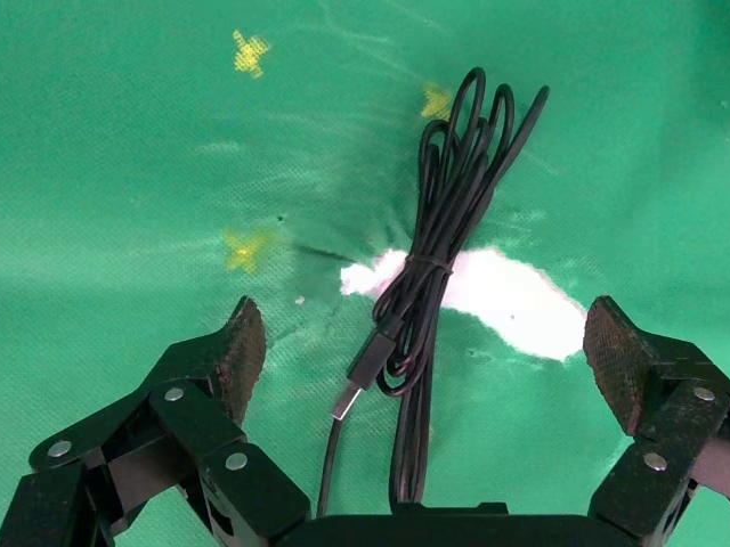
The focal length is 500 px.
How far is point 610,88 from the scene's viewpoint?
0.204 metres

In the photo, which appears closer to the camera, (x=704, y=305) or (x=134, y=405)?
(x=134, y=405)

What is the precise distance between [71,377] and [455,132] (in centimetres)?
16.0

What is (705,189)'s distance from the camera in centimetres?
21.0

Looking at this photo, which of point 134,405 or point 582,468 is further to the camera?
point 582,468

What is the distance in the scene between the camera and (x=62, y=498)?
0.079 m

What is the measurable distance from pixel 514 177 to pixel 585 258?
4.5cm

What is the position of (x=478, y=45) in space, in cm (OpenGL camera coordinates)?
(4.5, 9.1, -19.5)

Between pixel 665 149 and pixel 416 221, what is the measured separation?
4.66 inches

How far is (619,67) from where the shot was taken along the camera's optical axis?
0.205 metres

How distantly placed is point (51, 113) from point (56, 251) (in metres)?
0.047

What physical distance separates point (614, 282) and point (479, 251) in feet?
0.201

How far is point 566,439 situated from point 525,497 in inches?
1.13

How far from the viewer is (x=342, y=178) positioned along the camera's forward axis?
0.186 meters

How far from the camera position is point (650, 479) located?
0.245 feet

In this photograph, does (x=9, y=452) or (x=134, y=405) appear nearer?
(x=134, y=405)

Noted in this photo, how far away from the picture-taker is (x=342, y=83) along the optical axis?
188 mm

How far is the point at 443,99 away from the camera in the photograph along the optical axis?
19.3 cm

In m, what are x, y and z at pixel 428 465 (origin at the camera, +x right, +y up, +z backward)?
(0.024, -0.074, -0.189)

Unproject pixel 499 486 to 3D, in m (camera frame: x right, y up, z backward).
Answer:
(0.053, -0.085, -0.194)

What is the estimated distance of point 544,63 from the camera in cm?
19.9
